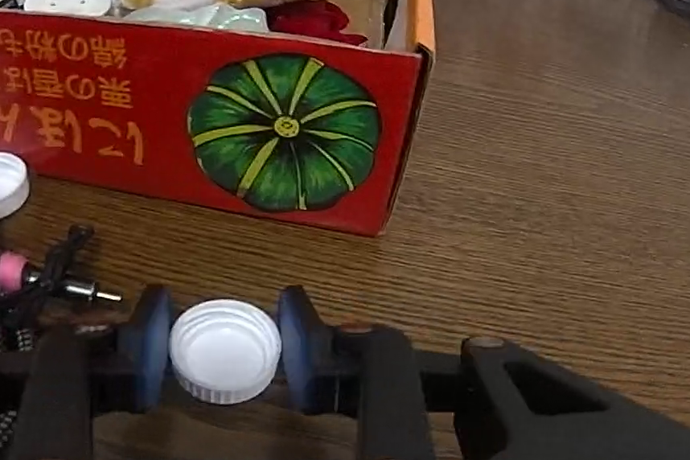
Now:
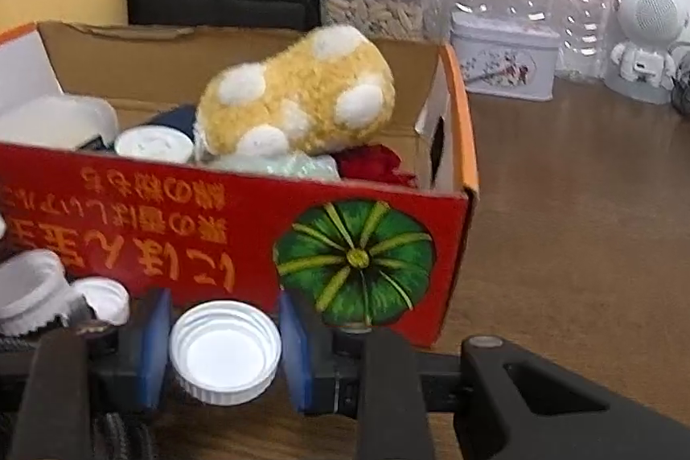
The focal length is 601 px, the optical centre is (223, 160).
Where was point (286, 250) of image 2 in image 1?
[202, 117]
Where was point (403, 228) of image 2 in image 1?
[342, 92]
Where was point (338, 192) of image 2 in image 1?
[261, 45]
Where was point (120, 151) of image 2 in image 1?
[28, 10]
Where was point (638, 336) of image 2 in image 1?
[616, 238]
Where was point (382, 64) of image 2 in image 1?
out of view
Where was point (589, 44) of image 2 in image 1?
out of view
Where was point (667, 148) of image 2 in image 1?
[646, 35]
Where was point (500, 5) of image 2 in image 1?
out of view
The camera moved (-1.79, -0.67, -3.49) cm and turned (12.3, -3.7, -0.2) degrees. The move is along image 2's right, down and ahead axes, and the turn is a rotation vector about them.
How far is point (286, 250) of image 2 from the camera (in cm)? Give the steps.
In image 1: (202, 117)
Lens distortion: small
Without the rotation = (202, 117) rotated by (-12.3, 3.7, 0.2) degrees = (241, 247)
Disparity in x = 241 − 286 = -45 px
Pixels from centre = 241 − 223 = 18 px
Depth = (focal length × move right − pixels from centre × move ahead) ÷ disparity = (601 × (-1.79) − 18 × (-3.49)) ÷ (-45) = (-1075.79 − (-62.82)) ÷ (-45) = -1012.97 ÷ (-45) = 22.5 cm
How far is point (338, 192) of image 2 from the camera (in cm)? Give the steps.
In image 1: (261, 45)
Lens distortion: small
Without the rotation = (261, 45) rotated by (-12.3, 3.7, 0.2) degrees = (299, 175)
Disparity in x = 299 − 338 = -39 px
Pixels from centre = 299 − 223 = 76 px
Depth = (focal length × move right − pixels from centre × move ahead) ÷ disparity = (601 × (-1.79) − 76 × (-3.49)) ÷ (-39) = (-1075.79 − (-265.24)) ÷ (-39) = -810.55 ÷ (-39) = 20.8 cm
